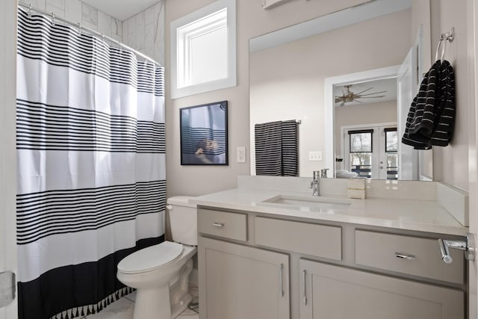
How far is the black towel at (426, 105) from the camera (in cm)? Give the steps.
Edges: (446, 60), (424, 149)
Physical size ≈ 39.5 cm
Apparent size = sqrt((446 - 424)^2 + (149 - 60)^2) = 92 px
Focal length ≈ 240 px
Distance from the camera = focal length * physical size / apparent size = 240 * 39.5 / 92 = 103.0 cm
